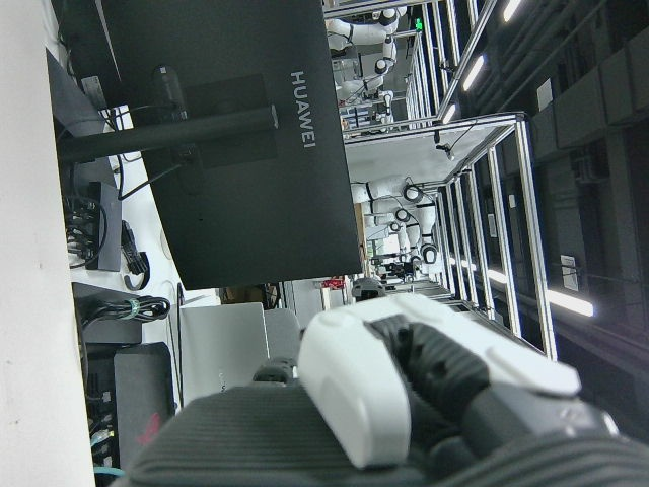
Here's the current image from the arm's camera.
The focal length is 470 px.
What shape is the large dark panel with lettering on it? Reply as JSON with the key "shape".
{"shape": "rectangular"}
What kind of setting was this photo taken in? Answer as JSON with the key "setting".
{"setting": "robotics lab or workshop"}
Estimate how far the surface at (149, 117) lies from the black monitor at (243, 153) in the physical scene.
Around 162 mm
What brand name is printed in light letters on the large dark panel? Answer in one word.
Huawei
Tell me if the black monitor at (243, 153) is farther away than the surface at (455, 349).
Yes
